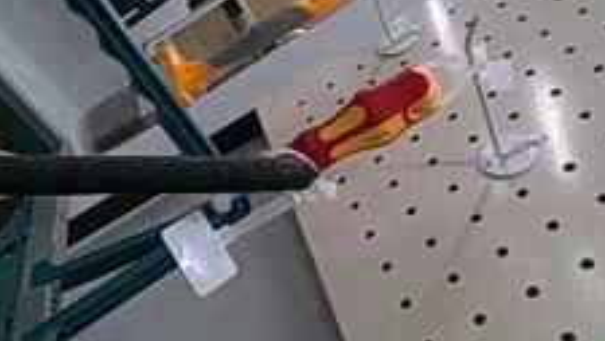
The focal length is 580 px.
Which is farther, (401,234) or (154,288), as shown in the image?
(154,288)

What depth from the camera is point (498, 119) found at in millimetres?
384

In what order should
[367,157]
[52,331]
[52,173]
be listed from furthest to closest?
[367,157] > [52,331] > [52,173]

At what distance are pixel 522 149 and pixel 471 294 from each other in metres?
0.100

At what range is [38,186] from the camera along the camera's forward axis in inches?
4.66

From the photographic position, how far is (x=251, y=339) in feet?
1.285

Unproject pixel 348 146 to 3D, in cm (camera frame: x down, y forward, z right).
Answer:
(-1.3, 30.6, 2.3)

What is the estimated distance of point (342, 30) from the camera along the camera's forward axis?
1.950ft

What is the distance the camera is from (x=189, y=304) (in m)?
0.442

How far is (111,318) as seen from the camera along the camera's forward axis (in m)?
0.477

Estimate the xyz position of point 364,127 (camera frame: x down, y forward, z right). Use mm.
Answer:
(-22, 301, 31)

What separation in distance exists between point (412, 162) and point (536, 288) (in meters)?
0.125

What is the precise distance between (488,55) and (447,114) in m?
0.061

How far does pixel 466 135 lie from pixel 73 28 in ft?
10.867

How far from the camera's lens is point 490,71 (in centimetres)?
41.7

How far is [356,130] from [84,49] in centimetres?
332.0

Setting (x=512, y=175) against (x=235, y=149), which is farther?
(x=235, y=149)

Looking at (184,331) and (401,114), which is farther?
(184,331)

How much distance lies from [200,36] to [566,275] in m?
5.126

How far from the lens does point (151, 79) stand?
0.715 ft

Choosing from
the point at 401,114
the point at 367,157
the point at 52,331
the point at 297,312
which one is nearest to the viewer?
the point at 52,331

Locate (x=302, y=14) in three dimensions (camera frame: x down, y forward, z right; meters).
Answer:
(-0.117, 0.439, -0.001)

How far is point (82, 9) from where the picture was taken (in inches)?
7.64
